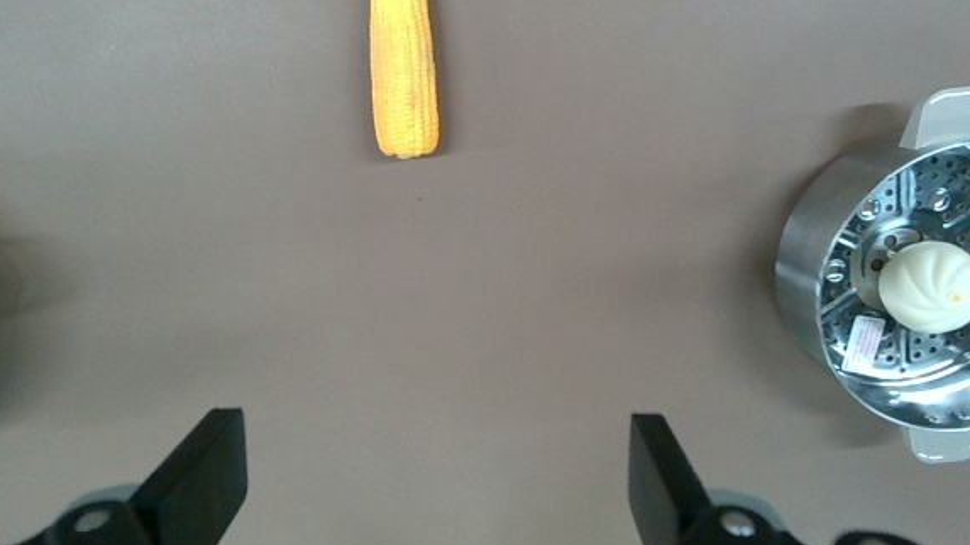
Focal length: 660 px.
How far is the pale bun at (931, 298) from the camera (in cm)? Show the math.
Actual span ≈ 8.0 cm
Opposite edges: (931, 241), (931, 334)
Span in the image = 334 - 241 = 93 px
Depth = focal length × actual span / span in the image = 660 × 8.0 / 93 = 56.8 cm
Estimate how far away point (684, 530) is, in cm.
11.1
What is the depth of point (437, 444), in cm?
61.9
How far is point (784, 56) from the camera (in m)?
0.551
